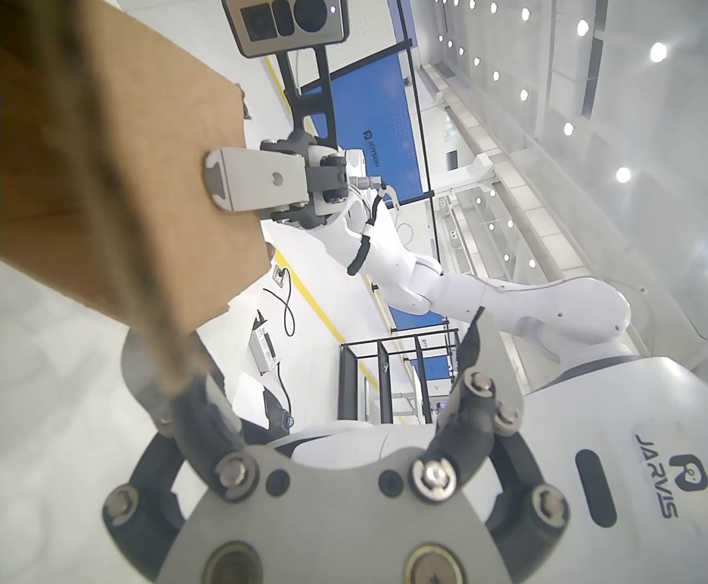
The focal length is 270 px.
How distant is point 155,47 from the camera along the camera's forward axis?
6.2 cm

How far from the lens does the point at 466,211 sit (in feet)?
18.696

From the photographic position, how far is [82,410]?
0.743 feet

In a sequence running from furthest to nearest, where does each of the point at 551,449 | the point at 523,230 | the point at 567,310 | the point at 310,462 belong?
the point at 523,230
the point at 310,462
the point at 567,310
the point at 551,449

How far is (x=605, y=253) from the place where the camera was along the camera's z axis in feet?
12.007

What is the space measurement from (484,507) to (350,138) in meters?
3.132

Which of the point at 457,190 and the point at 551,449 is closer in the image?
the point at 551,449

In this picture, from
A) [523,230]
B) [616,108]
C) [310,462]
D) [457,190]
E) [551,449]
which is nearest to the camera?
[551,449]

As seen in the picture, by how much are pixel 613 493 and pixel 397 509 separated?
0.329 m

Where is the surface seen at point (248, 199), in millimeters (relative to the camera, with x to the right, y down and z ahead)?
(-33, -36, 97)

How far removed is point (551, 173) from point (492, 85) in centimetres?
227.6

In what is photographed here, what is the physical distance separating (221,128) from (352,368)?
2.735 m

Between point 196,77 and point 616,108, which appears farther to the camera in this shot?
point 616,108

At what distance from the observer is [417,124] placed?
2.599 m

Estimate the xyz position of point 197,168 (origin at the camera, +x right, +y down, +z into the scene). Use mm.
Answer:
(-44, -40, 80)

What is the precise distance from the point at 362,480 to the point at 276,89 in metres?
3.049

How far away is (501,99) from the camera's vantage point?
480.8cm

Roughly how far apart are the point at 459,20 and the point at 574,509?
24.685ft

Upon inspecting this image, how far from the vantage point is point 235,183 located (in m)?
0.091

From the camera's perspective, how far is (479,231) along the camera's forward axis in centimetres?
553.8

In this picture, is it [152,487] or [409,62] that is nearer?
[152,487]

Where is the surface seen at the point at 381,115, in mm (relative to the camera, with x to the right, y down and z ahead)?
(425, -1788, 2557)

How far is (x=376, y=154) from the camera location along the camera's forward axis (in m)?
2.847
